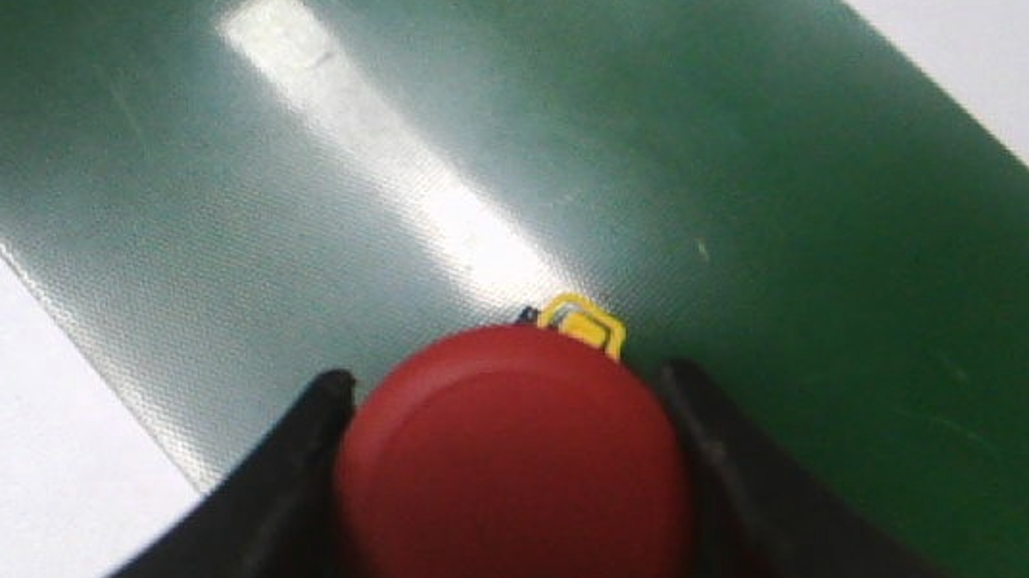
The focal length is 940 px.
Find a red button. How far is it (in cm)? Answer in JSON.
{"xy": [513, 488], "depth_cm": 9.4}
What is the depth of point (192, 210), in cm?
18.0
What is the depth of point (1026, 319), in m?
0.168
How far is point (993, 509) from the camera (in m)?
0.163
